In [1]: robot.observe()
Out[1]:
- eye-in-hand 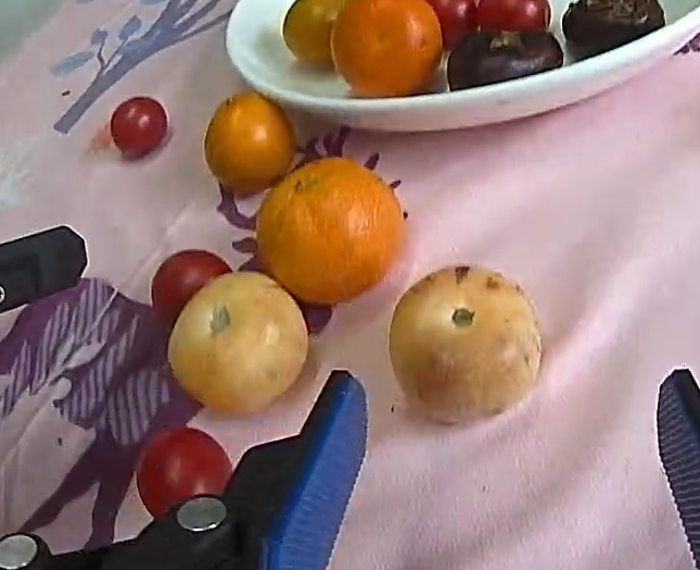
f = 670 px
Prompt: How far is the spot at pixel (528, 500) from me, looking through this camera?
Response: 159 millimeters

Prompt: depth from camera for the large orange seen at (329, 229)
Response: 198 millimeters

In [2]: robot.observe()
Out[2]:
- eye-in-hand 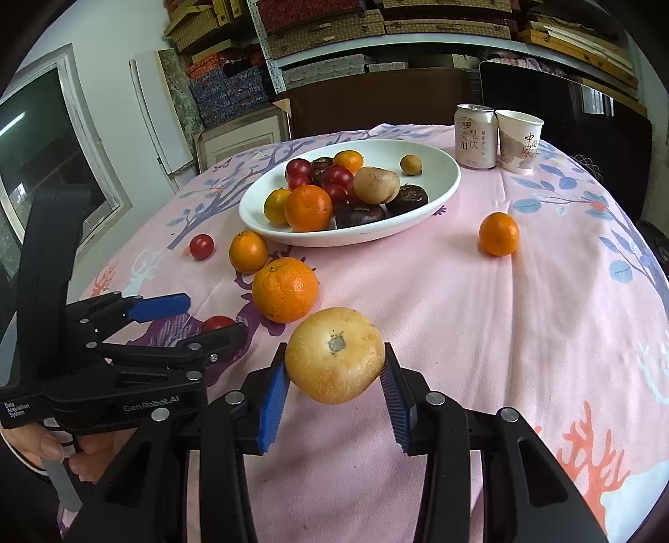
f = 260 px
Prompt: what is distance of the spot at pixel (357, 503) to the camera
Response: 94 millimeters

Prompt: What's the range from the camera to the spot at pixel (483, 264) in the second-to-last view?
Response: 211 millimeters

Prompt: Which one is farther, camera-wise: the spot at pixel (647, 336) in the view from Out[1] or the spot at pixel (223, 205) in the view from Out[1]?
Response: The spot at pixel (223, 205) in the view from Out[1]

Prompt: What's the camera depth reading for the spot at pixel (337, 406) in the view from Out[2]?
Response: 136 millimeters

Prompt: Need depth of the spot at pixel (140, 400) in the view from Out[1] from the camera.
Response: 229 millimeters

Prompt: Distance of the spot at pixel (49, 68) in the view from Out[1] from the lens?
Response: 469 millimeters

